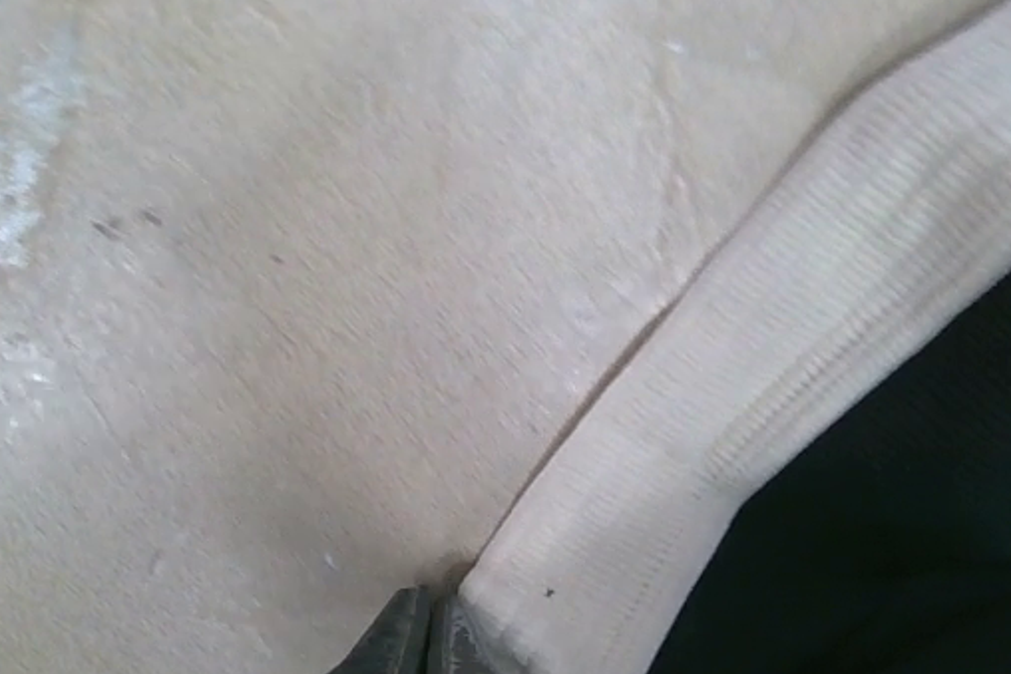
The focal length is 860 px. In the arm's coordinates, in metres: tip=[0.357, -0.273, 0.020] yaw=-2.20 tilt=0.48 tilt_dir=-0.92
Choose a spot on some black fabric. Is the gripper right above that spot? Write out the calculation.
Black fabric: pixel (994, 621)
Going straight down, the gripper lands at: (428, 587)
Error right in the picture ≈ 0.092 m
Error up in the picture ≈ 0.000 m
Picture right, in the arm's axes = (cos(yaw), sin(yaw)) = (cos(-2.20), sin(-2.20)) = (-0.589, -0.808)
Picture up, in the arm's axes = (-sin(yaw), cos(yaw)) = (0.808, -0.589)
Move = error right · picture right + error up · picture up = 0.092 · (-0.589, -0.808) + 0.000 · (0.808, -0.589) = (-0.054, -0.074) m
New position = tip + move = (0.357, -0.273) + (-0.054, -0.074) = (0.303, -0.347) m
Distance to move = √((-0.054)² + (-0.074)²) = 0.092 m
Lined up (within 0.02 m)? 0.092 ≥ 0.02, so no
